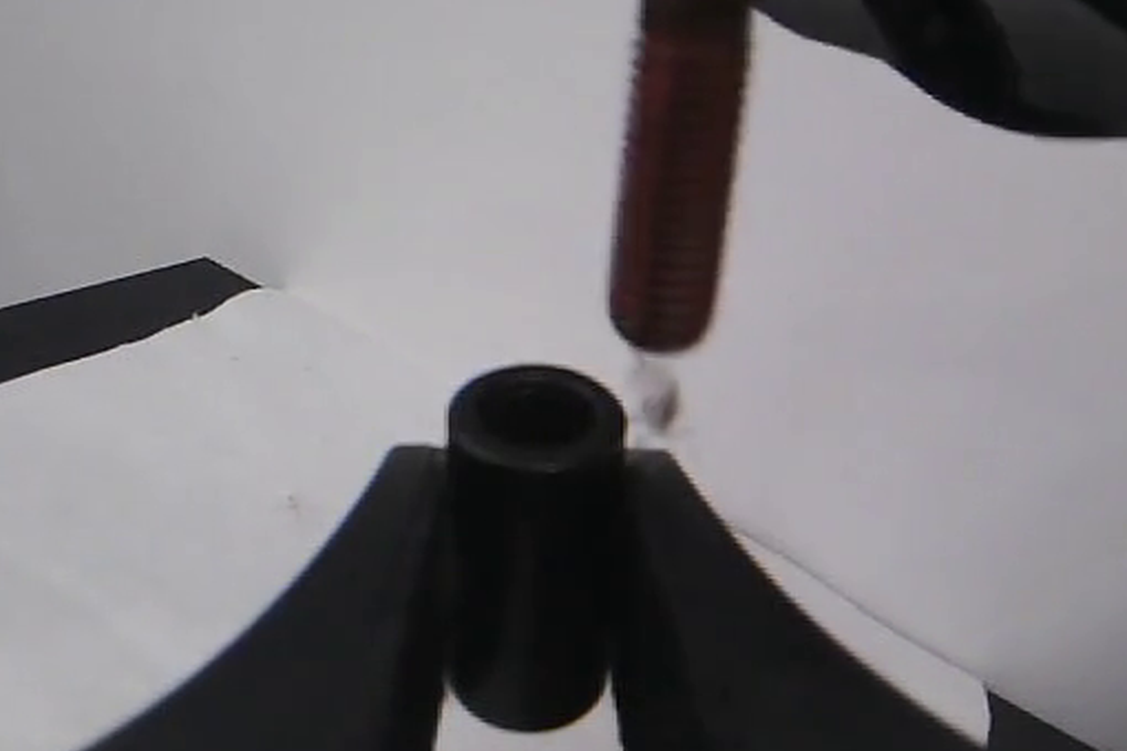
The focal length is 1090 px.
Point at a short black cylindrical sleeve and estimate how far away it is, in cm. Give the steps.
Position in the image: (538, 537)
Edge pixels: (536, 365), (536, 732)
Size in the image = 732 - 365 = 367 px
True size ≈ 3.6 cm
Distance = focal length · true size / size in the image = 1090 · 3.6 / 367 = 10.7 cm
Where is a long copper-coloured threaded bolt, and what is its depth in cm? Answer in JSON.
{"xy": [681, 73], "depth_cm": 8.3}
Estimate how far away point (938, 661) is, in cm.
71.4
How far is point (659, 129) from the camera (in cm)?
8.5
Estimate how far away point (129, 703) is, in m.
0.48
